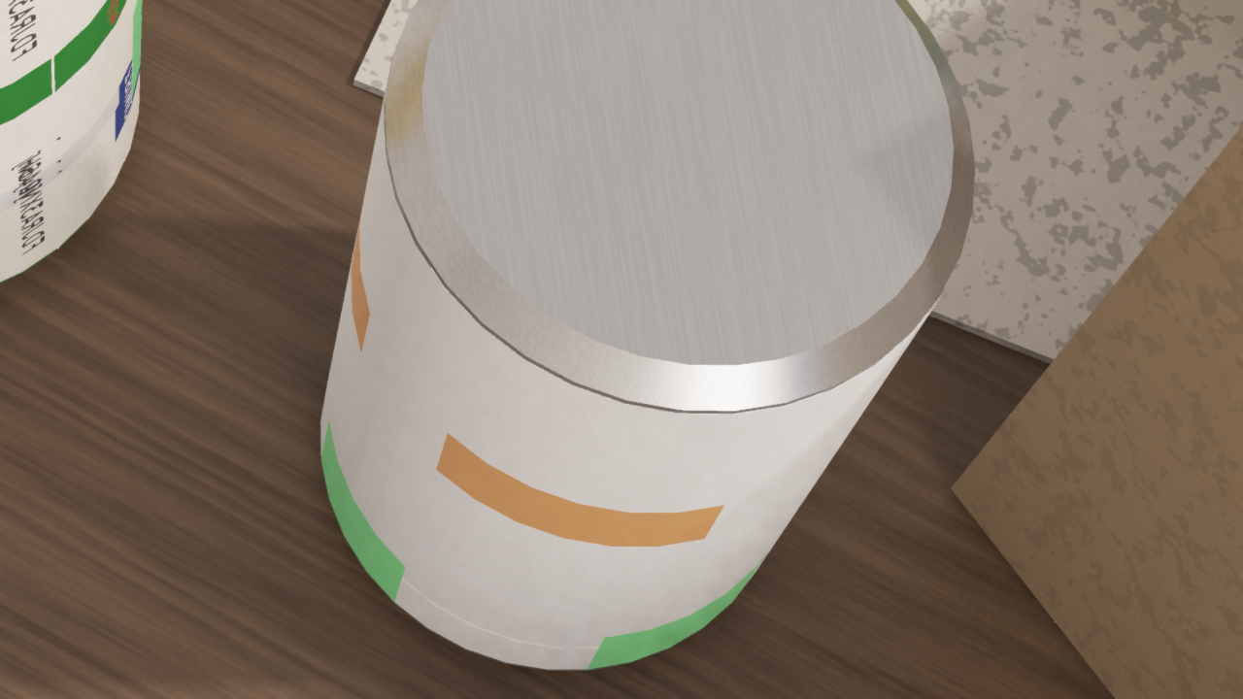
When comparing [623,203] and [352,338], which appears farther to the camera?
[352,338]

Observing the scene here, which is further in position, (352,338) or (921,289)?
(352,338)

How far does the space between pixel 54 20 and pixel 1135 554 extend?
173 mm

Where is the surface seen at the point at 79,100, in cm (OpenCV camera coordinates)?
(-7.8, -3.6, 37.7)

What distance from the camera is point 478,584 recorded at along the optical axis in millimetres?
373

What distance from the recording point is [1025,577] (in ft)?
1.380

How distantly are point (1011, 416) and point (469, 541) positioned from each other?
0.090 metres

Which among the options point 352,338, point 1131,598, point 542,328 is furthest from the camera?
point 1131,598

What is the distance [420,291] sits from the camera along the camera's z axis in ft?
1.043

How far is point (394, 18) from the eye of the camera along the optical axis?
0.444 meters

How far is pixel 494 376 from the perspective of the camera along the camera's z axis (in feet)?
1.038

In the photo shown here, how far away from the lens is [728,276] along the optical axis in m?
0.312

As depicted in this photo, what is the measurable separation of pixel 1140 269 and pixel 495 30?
94 mm

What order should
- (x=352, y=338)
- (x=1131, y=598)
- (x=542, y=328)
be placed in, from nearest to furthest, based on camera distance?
1. (x=542, y=328)
2. (x=352, y=338)
3. (x=1131, y=598)

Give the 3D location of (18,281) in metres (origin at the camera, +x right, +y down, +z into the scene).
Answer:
(-0.095, -0.011, 0.414)

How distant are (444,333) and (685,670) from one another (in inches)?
4.23

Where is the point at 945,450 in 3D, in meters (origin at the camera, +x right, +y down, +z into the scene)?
(0.053, 0.017, 0.431)

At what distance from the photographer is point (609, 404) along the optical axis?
0.309 m

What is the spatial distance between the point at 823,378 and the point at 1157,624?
4.20 inches

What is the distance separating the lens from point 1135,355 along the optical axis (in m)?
0.362

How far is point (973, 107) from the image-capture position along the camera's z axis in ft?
1.501

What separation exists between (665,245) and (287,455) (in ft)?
0.385
